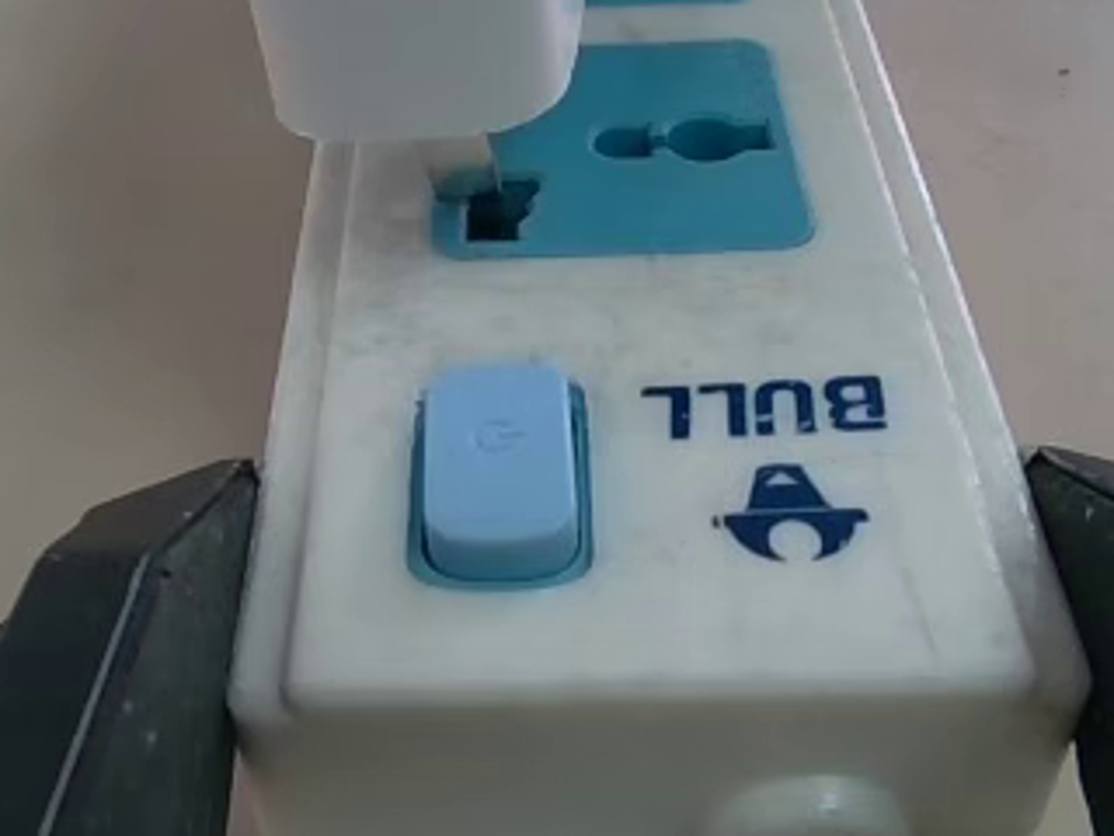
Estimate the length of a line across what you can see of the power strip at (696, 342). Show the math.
Physical span: about 5.9 cm
Edge pixels: (265, 478), (949, 263)
Apparent span = sqrt((949 - 265)^2 + (478 - 263)^2) = 717 px
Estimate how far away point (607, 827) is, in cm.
9.9
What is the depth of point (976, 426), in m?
0.103
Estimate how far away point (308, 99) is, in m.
0.105
